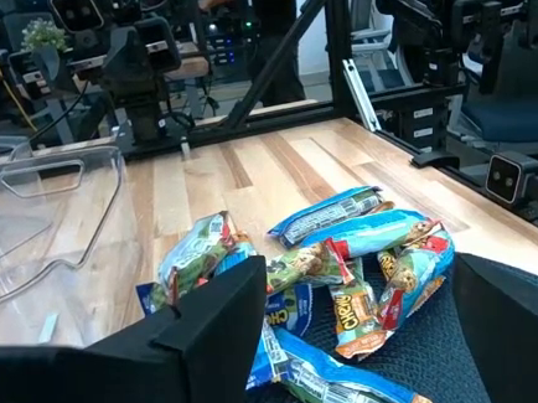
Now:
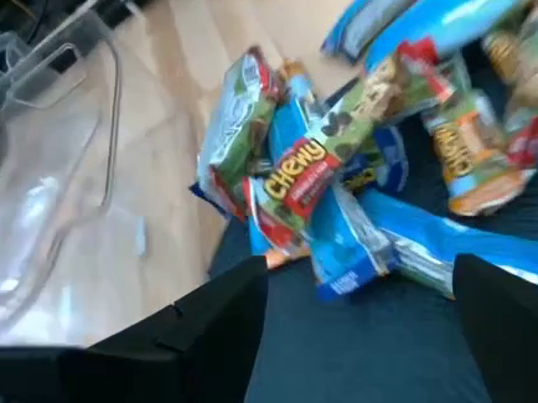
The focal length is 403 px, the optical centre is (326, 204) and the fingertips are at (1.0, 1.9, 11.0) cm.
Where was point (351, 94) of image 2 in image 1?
[289, 254]
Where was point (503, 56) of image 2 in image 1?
[389, 265]
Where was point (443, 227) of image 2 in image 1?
[327, 360]
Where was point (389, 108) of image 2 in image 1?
[311, 269]
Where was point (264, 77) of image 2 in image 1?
[225, 232]
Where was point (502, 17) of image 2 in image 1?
[391, 245]
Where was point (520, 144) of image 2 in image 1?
[386, 309]
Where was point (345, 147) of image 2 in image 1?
[277, 281]
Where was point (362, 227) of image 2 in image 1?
[271, 343]
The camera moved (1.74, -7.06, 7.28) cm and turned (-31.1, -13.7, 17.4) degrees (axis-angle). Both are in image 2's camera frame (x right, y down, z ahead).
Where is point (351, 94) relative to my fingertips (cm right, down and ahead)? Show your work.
Same point in image 1: (289, 254)
Lens distortion: small
With the camera's turn undone = (289, 254) rotated by (31.1, 13.7, -17.4) degrees = (370, 20)
Shift in y = 20 - 94 = -74 px
Pixels from centre = 20 - 204 = -184 px
Depth = (focal length * move down - pixels from centre * move ahead) / shift = (403 * (-7.06) - (-184) * 7.28) / (-74) = (-2845.18 - (-1339.52)) / (-74) = -1505.66 / (-74) = 20.3 cm
Right of the camera = (x - centre x) * depth / focal length = (351 - 326) * 20.3 / 403 = 1.3 cm
Down from the camera = (y - centre y) * depth / focal length = (94 - 204) * 20.3 / 403 = -5.5 cm
Offset = (right, down, depth) - fingertips = (1.3, -5.5, 20.3) - (1.0, 1.9, 11.0) = (0.3, -7.4, 9.3) cm
Between the fingers? no
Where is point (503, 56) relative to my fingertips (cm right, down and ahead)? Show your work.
Same point in image 1: (389, 265)
Lens distortion: small
With the camera's turn undone = (389, 265) rotated by (31.1, 13.7, -17.4) degrees = (486, -8)
Shift in y = -8 - 56 = -64 px
Pixels from centre = -8 - 204 = -212 px
Depth = (focal length * move down - pixels from centre * move ahead) / shift = (403 * (-7.06) - (-212) * 7.28) / (-64) = (-2845.18 - (-1543.36)) / (-64) = -1301.82 / (-64) = 20.3 cm
Right of the camera = (x - centre x) * depth / focal length = (503 - 326) * 20.3 / 403 = 8.9 cm
Down from the camera = (y - centre y) * depth / focal length = (56 - 204) * 20.3 / 403 = -7.5 cm
Offset = (right, down, depth) - fingertips = (8.9, -7.5, 20.3) - (1.0, 1.9, 11.0) = (7.9, -9.4, 9.3) cm
Between the fingers? no
